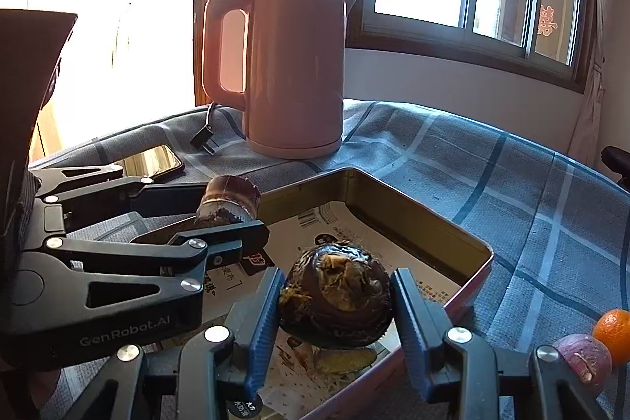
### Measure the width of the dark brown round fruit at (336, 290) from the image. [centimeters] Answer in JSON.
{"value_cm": 3.9}

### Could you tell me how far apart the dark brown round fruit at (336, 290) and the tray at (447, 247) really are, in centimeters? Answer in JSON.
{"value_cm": 14.3}

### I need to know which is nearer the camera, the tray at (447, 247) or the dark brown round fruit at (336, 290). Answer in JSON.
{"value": "dark brown round fruit"}

